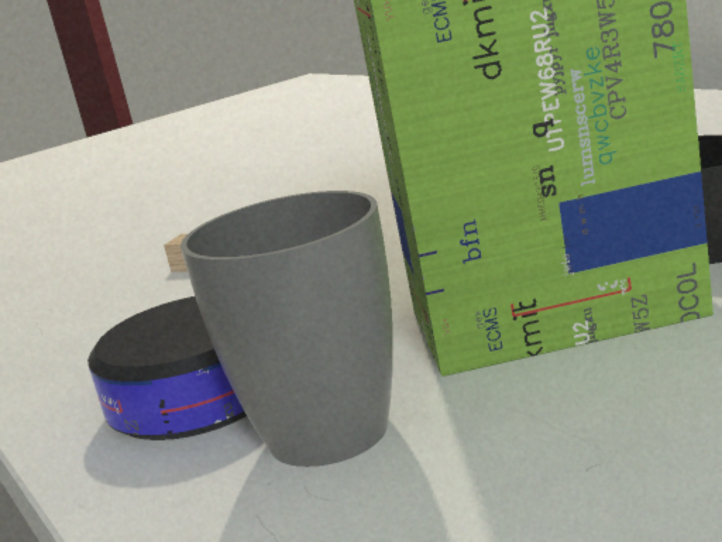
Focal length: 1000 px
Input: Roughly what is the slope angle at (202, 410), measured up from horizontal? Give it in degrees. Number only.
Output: 90
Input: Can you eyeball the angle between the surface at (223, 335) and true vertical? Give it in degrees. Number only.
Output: 6
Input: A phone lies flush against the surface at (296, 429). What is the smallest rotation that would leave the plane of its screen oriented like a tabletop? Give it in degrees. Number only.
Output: 76
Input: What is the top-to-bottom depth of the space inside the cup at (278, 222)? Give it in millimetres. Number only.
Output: 86
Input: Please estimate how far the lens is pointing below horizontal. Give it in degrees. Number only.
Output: 19
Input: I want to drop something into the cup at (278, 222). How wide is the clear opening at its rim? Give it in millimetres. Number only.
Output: 70
